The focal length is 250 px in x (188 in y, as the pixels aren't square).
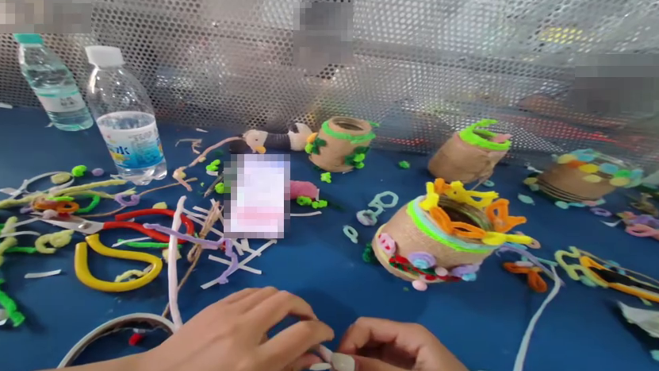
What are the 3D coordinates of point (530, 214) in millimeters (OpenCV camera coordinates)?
(355, 64, 556)

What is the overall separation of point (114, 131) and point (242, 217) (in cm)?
21.8

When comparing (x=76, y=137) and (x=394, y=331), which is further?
(x=76, y=137)

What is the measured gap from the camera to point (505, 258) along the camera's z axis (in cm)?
41.7

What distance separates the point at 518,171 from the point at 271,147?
0.58 meters

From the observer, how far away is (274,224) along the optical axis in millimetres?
343

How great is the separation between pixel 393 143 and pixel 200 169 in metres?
0.46

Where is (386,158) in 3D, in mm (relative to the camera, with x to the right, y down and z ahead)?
(118, -79, 582)

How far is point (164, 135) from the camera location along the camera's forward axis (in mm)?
451

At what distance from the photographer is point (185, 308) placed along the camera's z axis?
0.759ft

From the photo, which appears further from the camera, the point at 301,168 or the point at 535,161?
the point at 535,161

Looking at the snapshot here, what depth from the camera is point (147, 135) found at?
10.84 inches

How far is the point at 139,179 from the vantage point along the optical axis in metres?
0.36

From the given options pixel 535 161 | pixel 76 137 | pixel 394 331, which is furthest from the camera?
pixel 535 161

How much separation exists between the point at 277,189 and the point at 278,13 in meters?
9.01

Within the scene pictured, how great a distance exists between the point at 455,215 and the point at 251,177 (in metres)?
0.27

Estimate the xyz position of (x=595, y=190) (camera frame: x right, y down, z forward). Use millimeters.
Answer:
(462, 4, 564)

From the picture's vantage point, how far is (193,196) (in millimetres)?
351

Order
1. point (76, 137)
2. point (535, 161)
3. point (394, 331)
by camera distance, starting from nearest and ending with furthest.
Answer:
point (394, 331), point (76, 137), point (535, 161)

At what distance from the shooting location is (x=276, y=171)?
0.38 m

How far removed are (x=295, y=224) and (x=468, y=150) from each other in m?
0.35

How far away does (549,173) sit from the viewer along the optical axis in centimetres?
59.1

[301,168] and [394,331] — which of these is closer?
[394,331]
